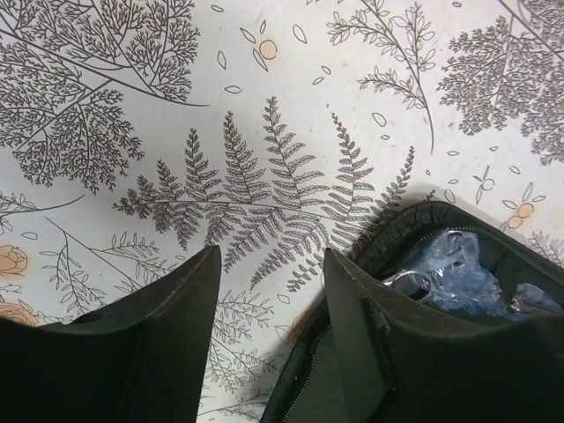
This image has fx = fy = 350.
[INFO] the surface at column 227, row 399 depth (from camera): 230 millimeters
[INFO] 3D dist the surface at column 489, row 226 to the surface at column 120, row 227: 186 millimeters
[INFO] the surface at column 90, row 98 depth from viewpoint: 141 millimeters
[INFO] the surface at column 489, row 226 distance from lens: 177 millimeters
[INFO] line length the surface at column 233, row 362 to the surface at column 249, row 381: 20 millimeters
[INFO] the surface at column 233, row 362 depth beyond the surface at column 120, row 227: 47 millimeters
